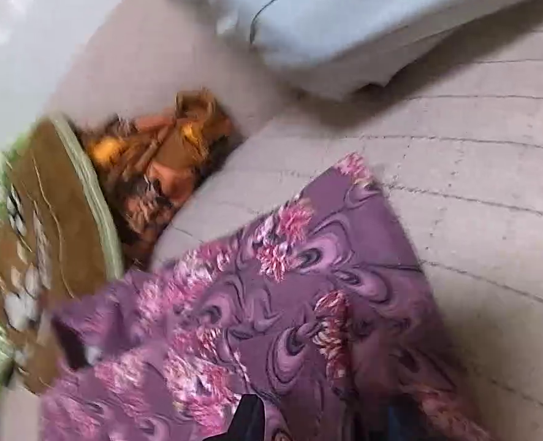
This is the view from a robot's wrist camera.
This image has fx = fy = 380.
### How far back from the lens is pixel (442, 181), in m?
Its depth is about 0.165 m.

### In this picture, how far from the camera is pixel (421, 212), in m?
It's about 0.163 m away.

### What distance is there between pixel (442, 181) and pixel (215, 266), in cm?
I'd say 13.4 cm.

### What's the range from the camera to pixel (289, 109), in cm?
It's roughly 32.4 cm from the lens.

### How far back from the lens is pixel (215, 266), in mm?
Looks like 220 mm.

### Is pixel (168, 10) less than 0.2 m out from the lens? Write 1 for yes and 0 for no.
0

